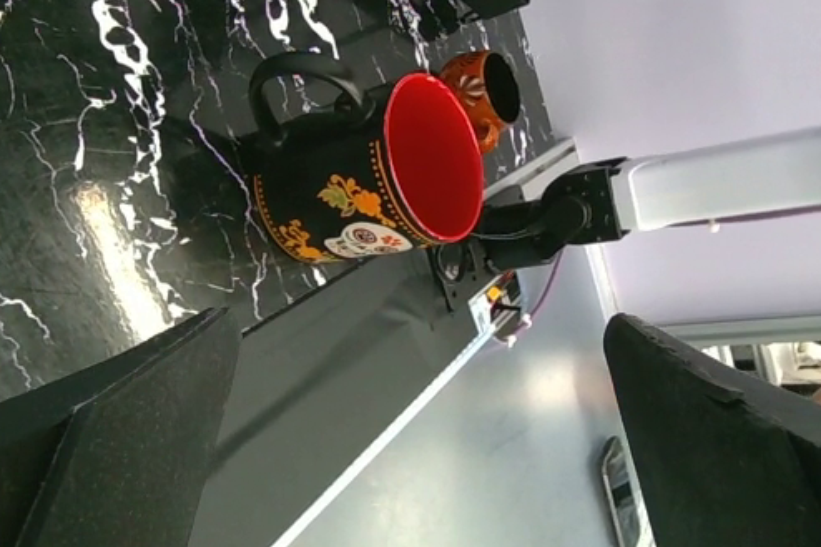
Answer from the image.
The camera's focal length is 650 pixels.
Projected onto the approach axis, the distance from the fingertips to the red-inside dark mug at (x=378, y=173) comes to 18 cm.
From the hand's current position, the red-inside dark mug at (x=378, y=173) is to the left.
